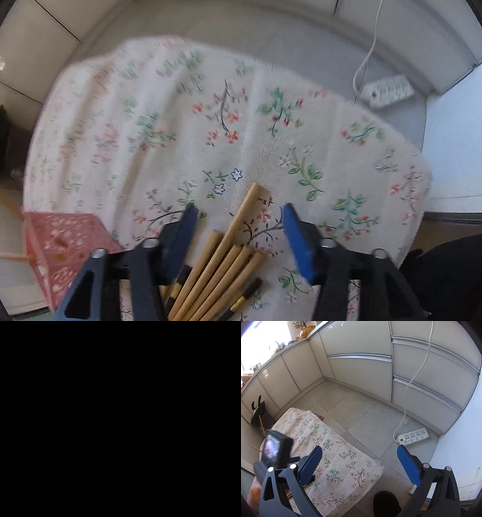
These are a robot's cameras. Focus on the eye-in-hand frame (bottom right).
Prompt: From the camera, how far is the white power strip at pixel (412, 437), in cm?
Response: 49

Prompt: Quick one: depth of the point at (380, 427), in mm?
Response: 613

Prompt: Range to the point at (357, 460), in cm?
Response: 25

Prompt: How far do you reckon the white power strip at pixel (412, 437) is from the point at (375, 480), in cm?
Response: 39

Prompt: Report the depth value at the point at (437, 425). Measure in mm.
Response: 405

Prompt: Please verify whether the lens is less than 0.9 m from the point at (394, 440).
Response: Yes

